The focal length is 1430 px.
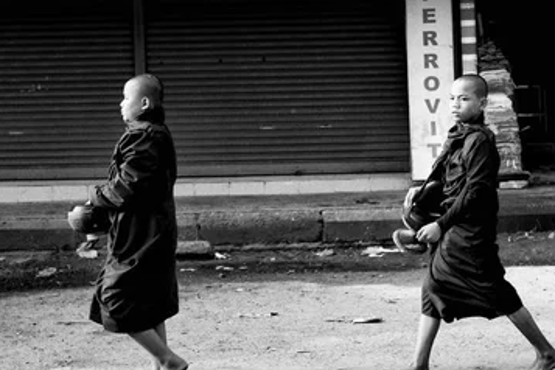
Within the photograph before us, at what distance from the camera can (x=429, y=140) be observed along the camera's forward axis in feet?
46.9

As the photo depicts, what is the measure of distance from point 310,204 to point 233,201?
0.90 meters

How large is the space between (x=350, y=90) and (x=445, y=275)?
769 cm

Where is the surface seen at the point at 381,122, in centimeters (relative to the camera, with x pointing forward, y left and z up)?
(1477, -107, 65)

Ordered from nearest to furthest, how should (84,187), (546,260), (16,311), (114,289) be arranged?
(114,289)
(16,311)
(546,260)
(84,187)

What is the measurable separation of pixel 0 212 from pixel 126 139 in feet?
22.5

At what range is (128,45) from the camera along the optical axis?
47.9ft

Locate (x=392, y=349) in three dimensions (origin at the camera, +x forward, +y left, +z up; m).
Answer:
(8.28, -0.66, -0.95)

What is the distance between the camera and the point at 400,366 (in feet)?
25.6

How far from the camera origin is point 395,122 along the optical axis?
1477cm

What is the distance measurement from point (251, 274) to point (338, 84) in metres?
3.87

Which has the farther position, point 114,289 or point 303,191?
point 303,191

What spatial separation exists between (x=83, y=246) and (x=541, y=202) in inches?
164

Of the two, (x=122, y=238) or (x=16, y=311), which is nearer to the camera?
(x=122, y=238)

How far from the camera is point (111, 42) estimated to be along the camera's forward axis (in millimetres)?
14578

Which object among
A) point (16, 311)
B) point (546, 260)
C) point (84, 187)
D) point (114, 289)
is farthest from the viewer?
point (84, 187)

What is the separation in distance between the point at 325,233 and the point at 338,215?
0.68 feet

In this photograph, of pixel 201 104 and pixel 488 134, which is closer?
pixel 488 134

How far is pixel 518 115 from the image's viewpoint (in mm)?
15202

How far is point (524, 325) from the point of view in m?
7.22

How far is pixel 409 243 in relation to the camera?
24.1ft

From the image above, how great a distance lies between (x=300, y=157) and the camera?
14.8 m

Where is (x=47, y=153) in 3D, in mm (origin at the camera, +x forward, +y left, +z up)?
(14795, 2377, 329)
